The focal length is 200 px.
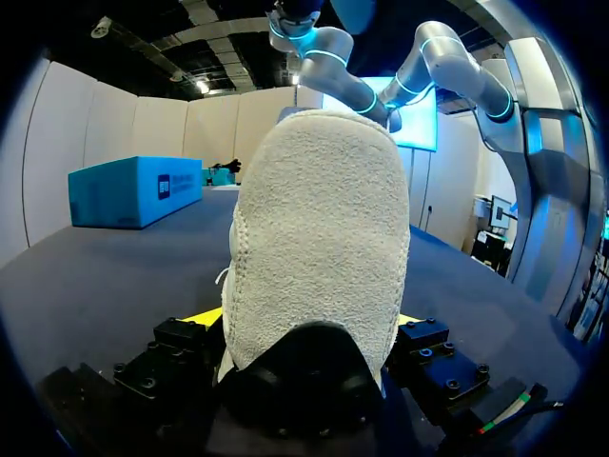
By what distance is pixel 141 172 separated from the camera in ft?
0.906

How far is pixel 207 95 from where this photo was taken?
148.21 inches

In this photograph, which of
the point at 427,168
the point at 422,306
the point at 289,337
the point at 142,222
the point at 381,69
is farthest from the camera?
the point at 381,69

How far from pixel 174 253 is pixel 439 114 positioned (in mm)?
2894

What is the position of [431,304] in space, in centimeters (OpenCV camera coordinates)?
(13.2, 7.3, 16.7)

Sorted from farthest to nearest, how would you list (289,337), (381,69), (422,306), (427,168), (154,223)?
(381,69) → (427,168) → (154,223) → (422,306) → (289,337)

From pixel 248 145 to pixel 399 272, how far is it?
2478 mm

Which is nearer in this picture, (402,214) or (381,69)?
(402,214)

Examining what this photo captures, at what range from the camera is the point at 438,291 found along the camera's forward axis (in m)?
0.189

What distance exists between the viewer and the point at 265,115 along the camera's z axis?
80.86 inches

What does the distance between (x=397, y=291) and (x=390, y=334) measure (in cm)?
2.0

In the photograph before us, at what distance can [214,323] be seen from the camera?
0.088 metres

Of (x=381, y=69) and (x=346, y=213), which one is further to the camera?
(x=381, y=69)

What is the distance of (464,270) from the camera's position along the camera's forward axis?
241mm

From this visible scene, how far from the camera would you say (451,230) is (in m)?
2.155

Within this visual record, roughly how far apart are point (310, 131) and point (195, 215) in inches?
17.15

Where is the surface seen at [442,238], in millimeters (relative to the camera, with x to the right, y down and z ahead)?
(1854, 67, 2194)

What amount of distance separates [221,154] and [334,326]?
2657mm

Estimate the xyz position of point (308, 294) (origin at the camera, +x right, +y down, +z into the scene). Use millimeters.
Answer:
(2, 23, 72)

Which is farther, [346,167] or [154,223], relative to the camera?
[154,223]

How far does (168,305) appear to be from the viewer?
0.448 feet

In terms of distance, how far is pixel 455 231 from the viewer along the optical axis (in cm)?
215.2

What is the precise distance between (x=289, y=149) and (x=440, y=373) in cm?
10.6
